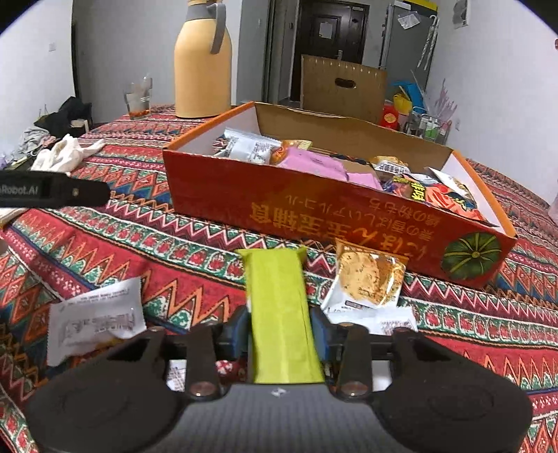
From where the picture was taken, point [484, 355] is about 149 mm away.
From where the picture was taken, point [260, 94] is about 3017 mm away.
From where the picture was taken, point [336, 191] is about 180 mm away.
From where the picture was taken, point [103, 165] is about 332 mm away.
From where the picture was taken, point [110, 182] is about 293 mm away.
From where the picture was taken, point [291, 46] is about 3399 mm away.
